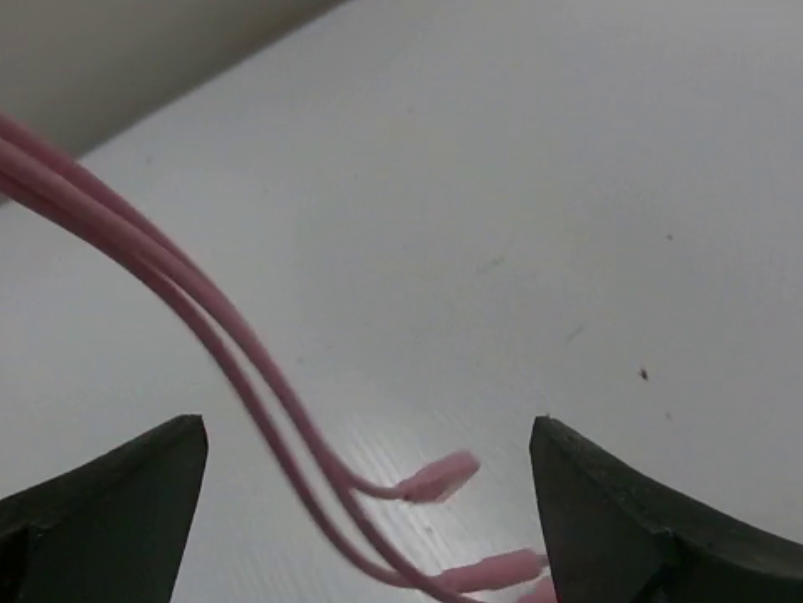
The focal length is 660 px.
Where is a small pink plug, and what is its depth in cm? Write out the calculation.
Location: (436, 480)
Edges: (402, 499), (478, 461)
Size in pixels = √((478 − 402)² + (499 − 461)²) = 85 px
Physical size ≈ 4.0 cm
Distance = focal length × physical size / size in pixels = 660 × 4.0 / 85 = 31.1 cm
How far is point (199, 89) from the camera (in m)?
0.536
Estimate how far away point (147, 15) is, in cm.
53.4
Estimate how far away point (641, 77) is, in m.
0.423
